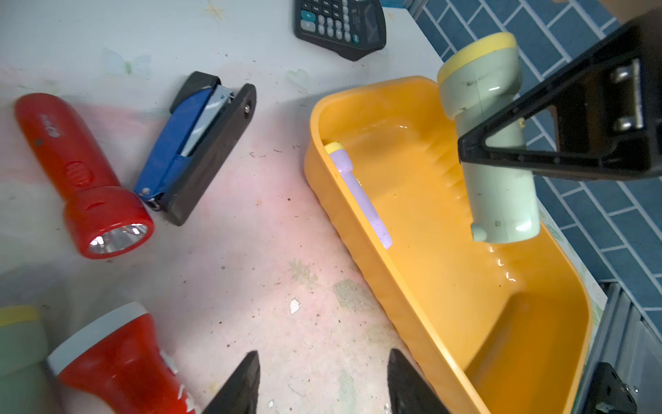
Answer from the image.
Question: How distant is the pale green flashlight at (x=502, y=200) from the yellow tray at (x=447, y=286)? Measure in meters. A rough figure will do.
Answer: 0.17 m.

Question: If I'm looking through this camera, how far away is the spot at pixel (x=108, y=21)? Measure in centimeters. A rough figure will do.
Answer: 25 cm.

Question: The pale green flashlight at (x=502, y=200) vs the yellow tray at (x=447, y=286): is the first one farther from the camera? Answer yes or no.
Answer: No.

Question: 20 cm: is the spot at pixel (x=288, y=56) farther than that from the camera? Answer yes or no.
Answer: Yes.

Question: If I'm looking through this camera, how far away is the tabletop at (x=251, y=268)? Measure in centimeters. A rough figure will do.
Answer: 22 cm.

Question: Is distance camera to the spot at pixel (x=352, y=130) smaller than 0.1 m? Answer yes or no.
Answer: No.

